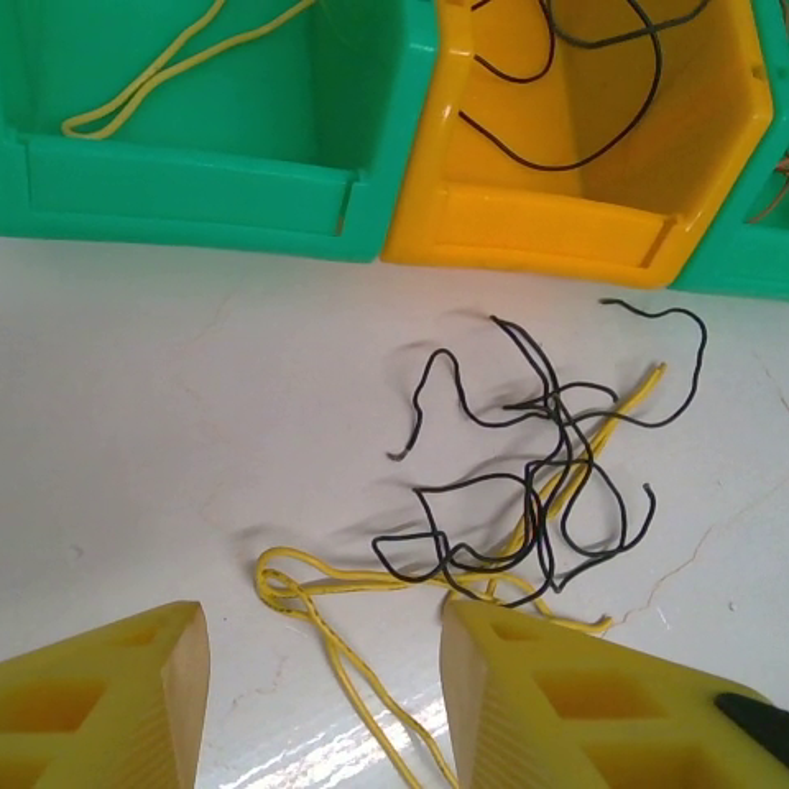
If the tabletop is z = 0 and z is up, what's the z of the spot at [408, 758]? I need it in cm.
0.0 centimeters
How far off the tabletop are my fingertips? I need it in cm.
11.6 centimeters
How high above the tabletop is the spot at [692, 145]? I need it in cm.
5.8 centimeters
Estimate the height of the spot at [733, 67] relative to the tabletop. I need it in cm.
7.7 centimeters
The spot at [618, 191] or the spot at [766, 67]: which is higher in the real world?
the spot at [766, 67]
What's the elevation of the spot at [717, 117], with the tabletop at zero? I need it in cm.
6.8 centimeters
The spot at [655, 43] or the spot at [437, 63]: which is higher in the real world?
the spot at [437, 63]
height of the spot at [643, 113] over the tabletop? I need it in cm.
4.1 centimeters
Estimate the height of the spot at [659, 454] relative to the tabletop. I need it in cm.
0.0 centimeters
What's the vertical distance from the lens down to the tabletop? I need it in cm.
21.0 centimeters
